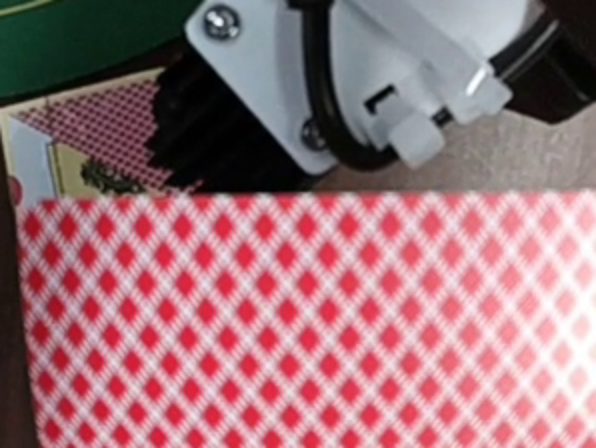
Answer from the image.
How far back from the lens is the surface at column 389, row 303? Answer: ~6 cm
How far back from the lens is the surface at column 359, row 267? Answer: ~6 cm
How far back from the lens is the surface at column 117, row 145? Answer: ~24 cm
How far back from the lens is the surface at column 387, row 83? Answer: ~11 cm
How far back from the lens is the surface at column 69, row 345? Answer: ~7 cm
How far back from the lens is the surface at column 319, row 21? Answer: ~11 cm
